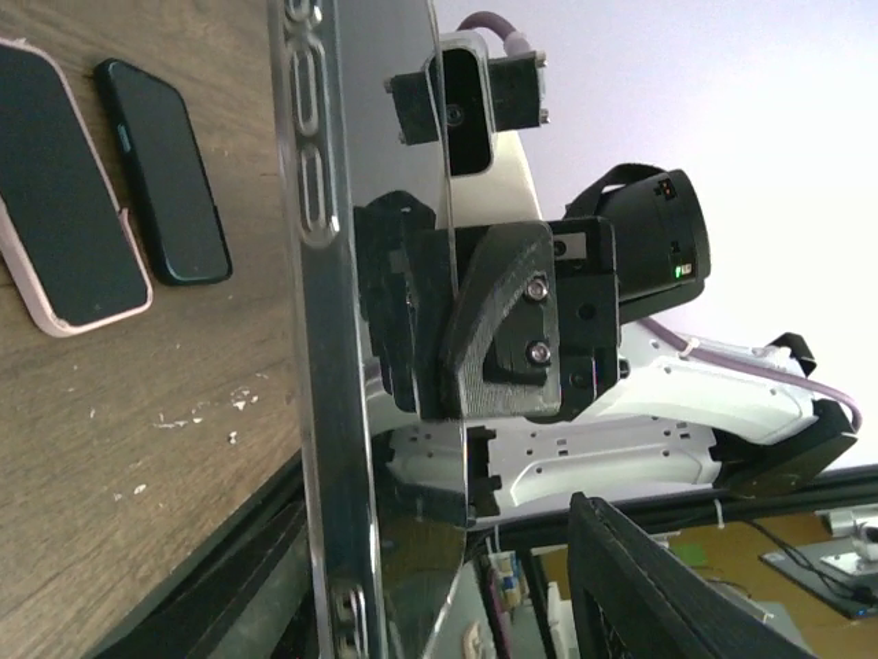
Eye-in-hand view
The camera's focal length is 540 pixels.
[request] Would the hand remain short of the pink-cased phone following a 0.27 m forward move along its axis?
1) No
2) Yes
[reply] 1) No
[request] Quick one: lateral offset from the jaws to the pink-cased phone?
1) left 0.197 m
2) right 0.197 m
[reply] 1) left 0.197 m
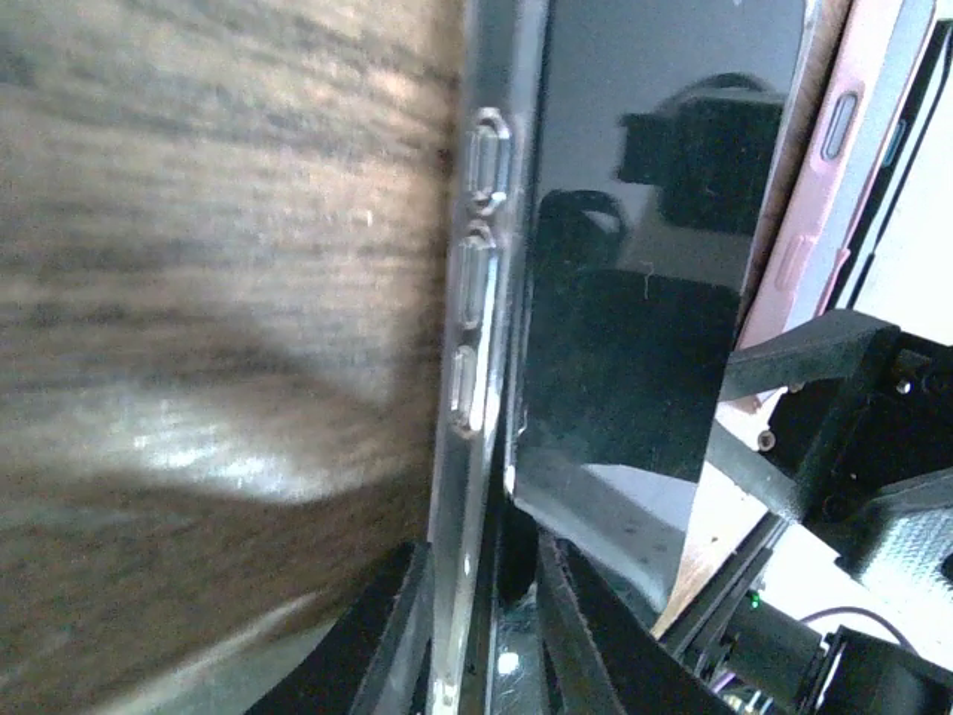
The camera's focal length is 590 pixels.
[request] Would the hand remain short of the pink case at (858,60) following a 0.05 m forward move along its axis?
1) Yes
2) No
[reply] 1) Yes
[request] Quick one: lateral offset from the jaws to the pink case at (858,60)?
1) left 0.108 m
2) right 0.108 m
[reply] 2) right 0.108 m
